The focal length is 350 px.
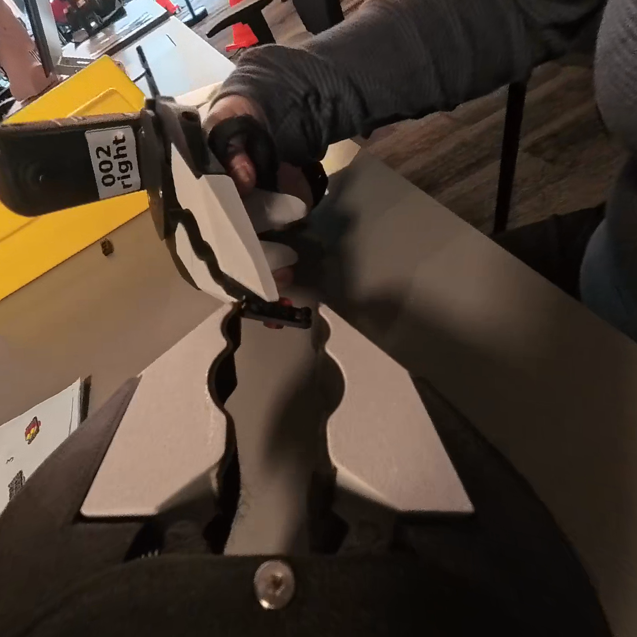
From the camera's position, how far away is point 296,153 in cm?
24.0

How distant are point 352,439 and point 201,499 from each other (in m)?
0.033

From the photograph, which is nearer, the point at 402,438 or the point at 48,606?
the point at 48,606

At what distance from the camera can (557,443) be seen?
0.138 m

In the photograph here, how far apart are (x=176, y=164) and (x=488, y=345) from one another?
0.568ft

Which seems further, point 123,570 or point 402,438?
point 402,438

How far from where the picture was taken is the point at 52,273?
1.150ft

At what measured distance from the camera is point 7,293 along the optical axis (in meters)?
0.352

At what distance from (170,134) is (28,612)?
0.190 m

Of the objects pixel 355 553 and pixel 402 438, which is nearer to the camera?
pixel 355 553

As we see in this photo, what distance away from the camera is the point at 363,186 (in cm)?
27.4

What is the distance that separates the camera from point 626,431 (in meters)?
0.136

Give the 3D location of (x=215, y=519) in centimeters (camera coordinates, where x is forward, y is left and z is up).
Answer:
(15.0, 4.7, -9.1)

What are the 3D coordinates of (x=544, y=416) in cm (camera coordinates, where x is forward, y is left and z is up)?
(14.5, -8.5, -3.8)

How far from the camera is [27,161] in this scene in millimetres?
176

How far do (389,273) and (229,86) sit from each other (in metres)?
0.150

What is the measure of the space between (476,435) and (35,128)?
239 millimetres

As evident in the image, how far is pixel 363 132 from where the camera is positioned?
0.888 feet

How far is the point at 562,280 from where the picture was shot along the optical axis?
1.113 feet

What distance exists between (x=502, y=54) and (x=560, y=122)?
1.416 metres

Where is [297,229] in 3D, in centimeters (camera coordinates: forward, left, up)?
(26.7, 1.8, 6.5)
